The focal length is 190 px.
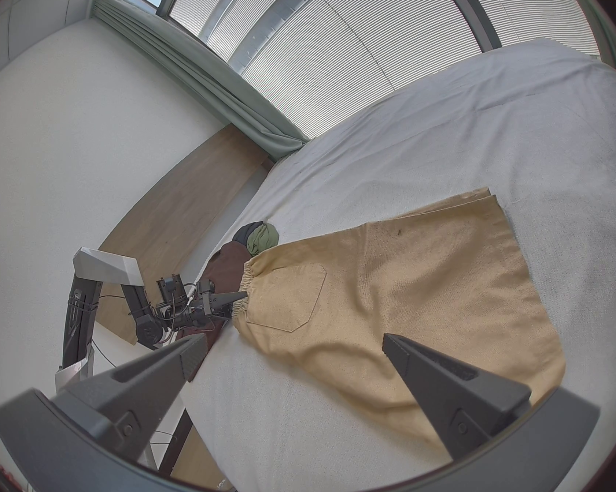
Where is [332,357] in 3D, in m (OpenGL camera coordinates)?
(0.027, -0.118, -0.186)

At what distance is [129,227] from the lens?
0.692 m

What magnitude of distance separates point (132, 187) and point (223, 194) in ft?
1.758

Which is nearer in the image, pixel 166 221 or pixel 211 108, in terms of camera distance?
pixel 166 221

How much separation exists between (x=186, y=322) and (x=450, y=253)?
0.482 metres

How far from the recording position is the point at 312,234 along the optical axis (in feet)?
1.418

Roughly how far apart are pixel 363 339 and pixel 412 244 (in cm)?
13.2

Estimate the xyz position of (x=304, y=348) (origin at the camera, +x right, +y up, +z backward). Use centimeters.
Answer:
(-0.3, -12.2, -20.9)

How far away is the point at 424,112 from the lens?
17.45 inches

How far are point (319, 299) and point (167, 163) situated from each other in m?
1.169

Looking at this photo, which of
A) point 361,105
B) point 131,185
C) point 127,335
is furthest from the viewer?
point 361,105

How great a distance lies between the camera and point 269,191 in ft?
3.053

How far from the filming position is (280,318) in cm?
27.7

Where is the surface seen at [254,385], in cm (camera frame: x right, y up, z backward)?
(-8.3, -22.8, -26.1)

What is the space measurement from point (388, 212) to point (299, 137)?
1.143 m

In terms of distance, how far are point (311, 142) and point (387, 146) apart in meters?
0.792

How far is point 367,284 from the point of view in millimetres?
231

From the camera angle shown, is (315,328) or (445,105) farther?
(445,105)

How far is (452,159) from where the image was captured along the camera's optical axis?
0.916 feet

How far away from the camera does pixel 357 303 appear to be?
0.744 feet

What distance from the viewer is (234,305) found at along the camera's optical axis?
37.6 cm

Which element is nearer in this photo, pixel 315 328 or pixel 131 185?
pixel 315 328

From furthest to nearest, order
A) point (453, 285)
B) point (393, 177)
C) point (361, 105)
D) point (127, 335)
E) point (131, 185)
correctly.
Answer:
point (361, 105) > point (131, 185) > point (127, 335) > point (393, 177) > point (453, 285)
